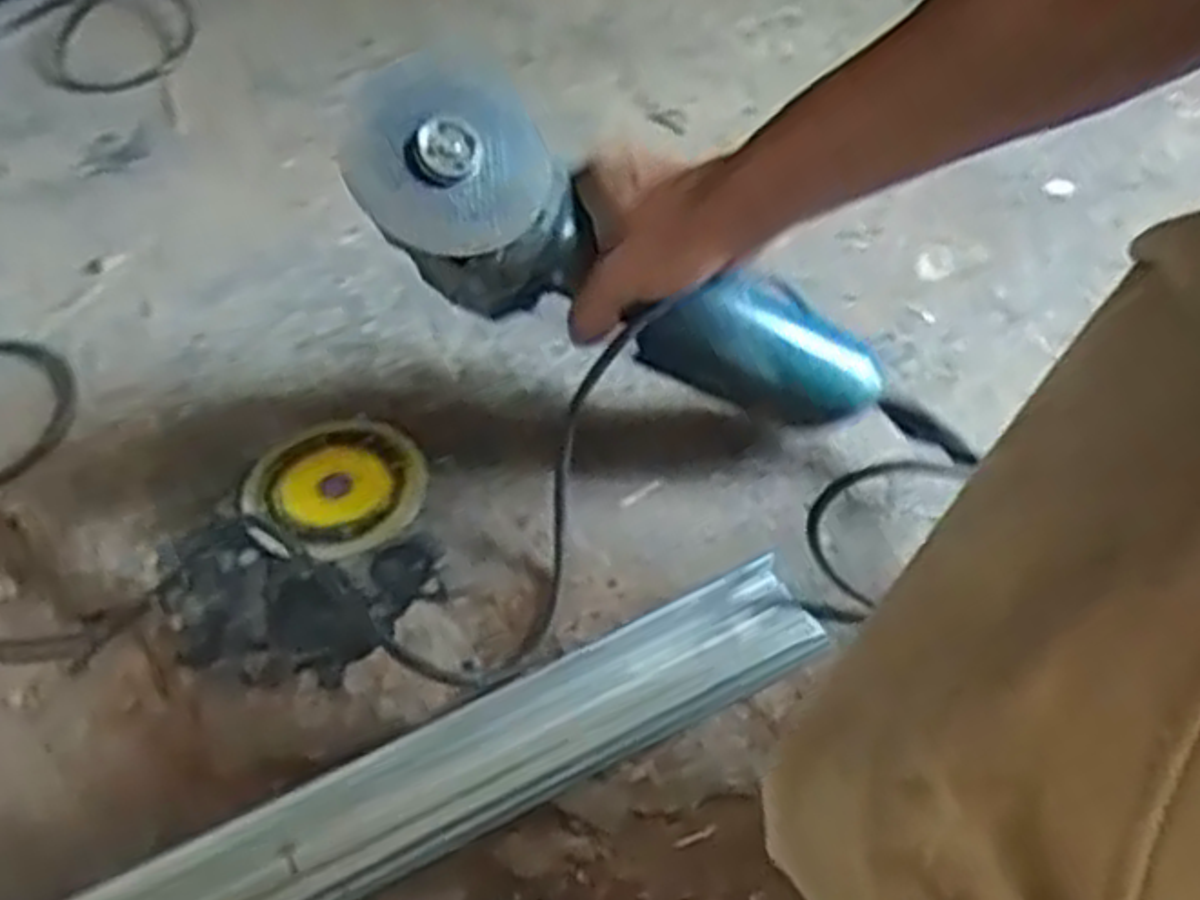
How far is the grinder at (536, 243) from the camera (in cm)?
63.3
